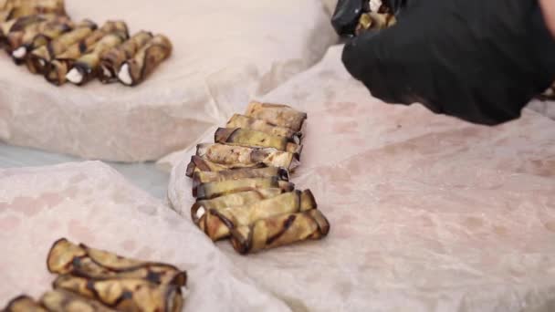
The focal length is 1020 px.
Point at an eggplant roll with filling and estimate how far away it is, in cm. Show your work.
Location: (107, 265)
Opposite edges: (48, 254), (185, 278)
Span in pixels = sqrt((185 - 48)^2 + (278 - 254)^2) = 139 px
True span: about 8.5 cm
Depth = focal length * true span / span in pixels = 1020 * 8.5 / 139 = 62.4 cm
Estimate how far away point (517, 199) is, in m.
0.73
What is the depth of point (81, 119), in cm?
93.5
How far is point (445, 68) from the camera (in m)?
0.62
